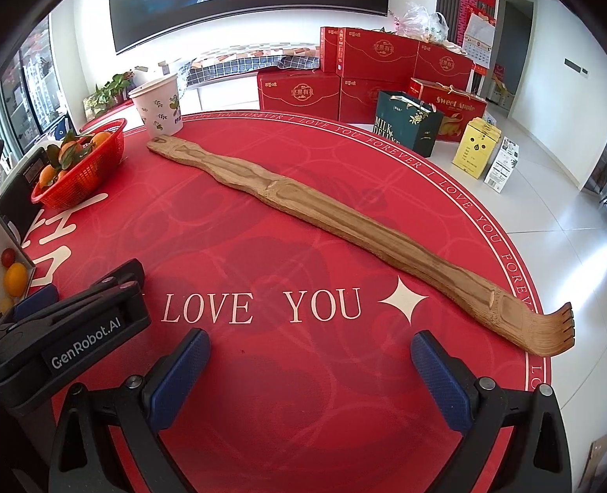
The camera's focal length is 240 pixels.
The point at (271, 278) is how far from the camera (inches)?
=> 5.2
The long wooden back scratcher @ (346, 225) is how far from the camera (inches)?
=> 5.7
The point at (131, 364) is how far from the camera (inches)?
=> 3.8
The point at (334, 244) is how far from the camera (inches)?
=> 5.7
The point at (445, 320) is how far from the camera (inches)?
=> 4.4
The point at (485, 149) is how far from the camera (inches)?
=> 31.5
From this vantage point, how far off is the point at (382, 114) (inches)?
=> 38.8
